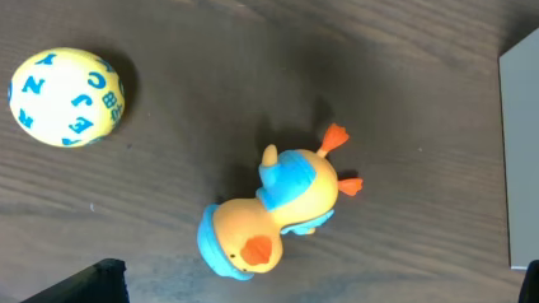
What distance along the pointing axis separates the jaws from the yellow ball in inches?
6.4
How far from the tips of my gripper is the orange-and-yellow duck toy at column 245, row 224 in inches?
6.6
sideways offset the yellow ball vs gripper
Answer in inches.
left: 6.0
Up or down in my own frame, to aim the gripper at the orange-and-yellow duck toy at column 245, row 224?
down
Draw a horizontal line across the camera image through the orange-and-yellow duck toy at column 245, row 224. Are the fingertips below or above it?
below
